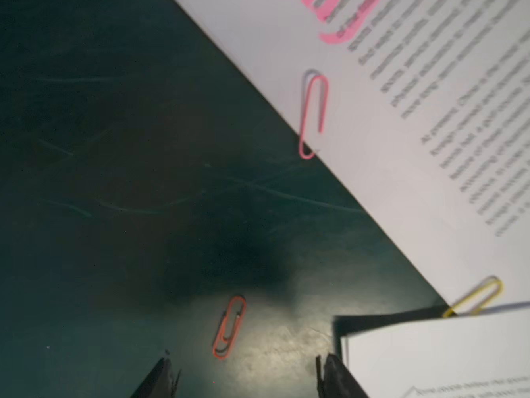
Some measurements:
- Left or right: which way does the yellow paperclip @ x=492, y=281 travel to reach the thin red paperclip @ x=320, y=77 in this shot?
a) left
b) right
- a
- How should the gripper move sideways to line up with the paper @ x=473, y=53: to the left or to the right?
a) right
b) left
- a
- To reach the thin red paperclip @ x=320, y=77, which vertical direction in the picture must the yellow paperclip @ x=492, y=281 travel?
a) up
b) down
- a
